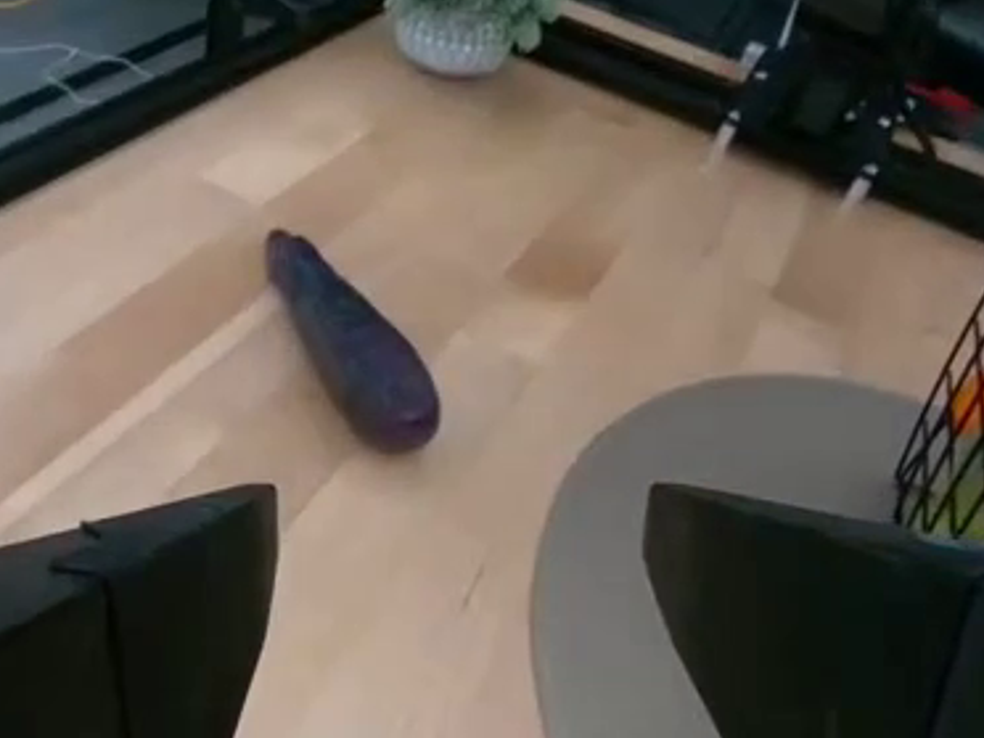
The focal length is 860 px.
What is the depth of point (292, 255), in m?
0.433
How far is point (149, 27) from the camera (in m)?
2.475
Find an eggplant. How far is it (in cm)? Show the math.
Pixel: (371, 371)
Endpoints: (312, 361), (382, 314)
Size in the image = sqrt((382 - 312)^2 + (361 - 314)^2) = 84 px
Physical size ≈ 3.9 cm
Depth = focal length * physical size / size in the image = 860 * 3.9 / 84 = 39.9 cm
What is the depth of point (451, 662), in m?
0.311
